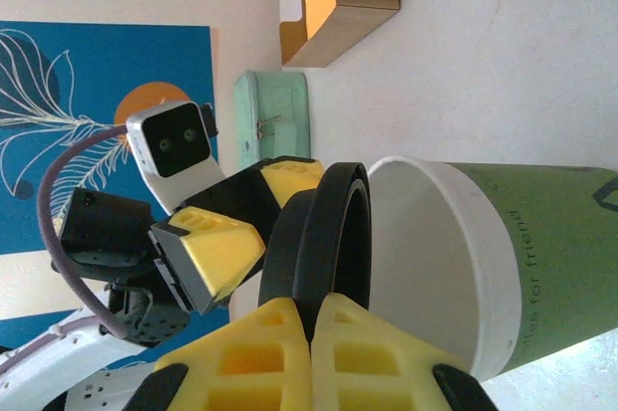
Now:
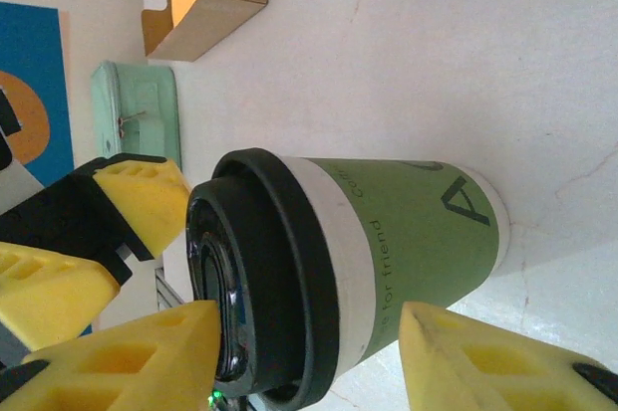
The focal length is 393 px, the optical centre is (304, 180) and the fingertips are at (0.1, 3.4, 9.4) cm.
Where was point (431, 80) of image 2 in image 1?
[586, 82]
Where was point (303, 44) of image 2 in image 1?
[438, 47]
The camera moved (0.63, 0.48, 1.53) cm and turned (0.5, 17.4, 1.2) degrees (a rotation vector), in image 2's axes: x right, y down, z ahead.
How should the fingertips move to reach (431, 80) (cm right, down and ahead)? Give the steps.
In image 1: (586, 82)
Lens distortion: small
Without the rotation = (586, 82) rotated by (-0.5, -17.4, -1.2) degrees = (432, 96)
Parallax in y = 96 − 80 = 16 px
Pixels from centre = 96 − 180 = -84 px
Depth = (focal length × move down − pixels from centre × move ahead) ÷ parallax = (393 × 0.48 − (-84) × 1.53) ÷ 16 = (188.64 − (-128.52)) ÷ 16 = 317.16 ÷ 16 = 19.8 cm
Right of the camera = (x − centre x) × depth ÷ focal length = (431 − 304) × 19.8 ÷ 393 = 6.4 cm
Down from the camera = (y − centre y) × depth ÷ focal length = (80 − 180) × 19.8 ÷ 393 = -5.0 cm
From the fingertips = (right, down, depth) − fingertips = (6.4, -5.0, 19.8) − (0.1, 3.4, 9.4) = (6.3, -8.4, 10.4) cm
Is that point where the fingertips would close? no
